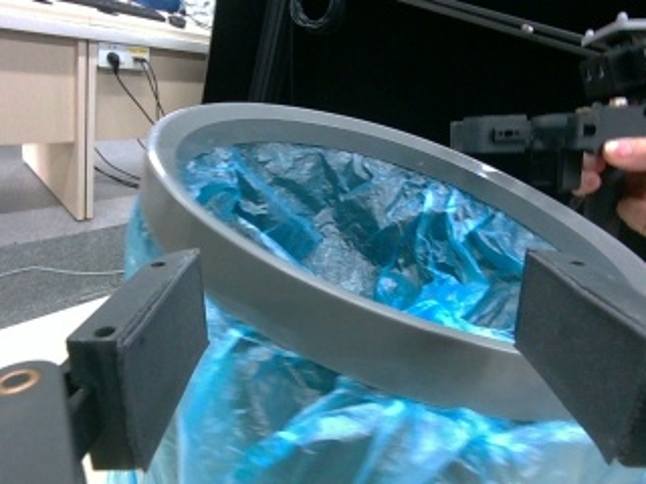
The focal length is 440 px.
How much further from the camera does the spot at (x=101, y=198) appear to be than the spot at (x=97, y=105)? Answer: 0.34 m
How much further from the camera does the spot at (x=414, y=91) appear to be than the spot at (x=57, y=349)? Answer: 0.70 m
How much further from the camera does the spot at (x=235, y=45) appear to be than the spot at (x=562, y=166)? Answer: 1.11 m
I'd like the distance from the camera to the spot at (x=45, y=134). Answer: 1.45 m
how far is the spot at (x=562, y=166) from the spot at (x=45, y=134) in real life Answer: 1.61 m
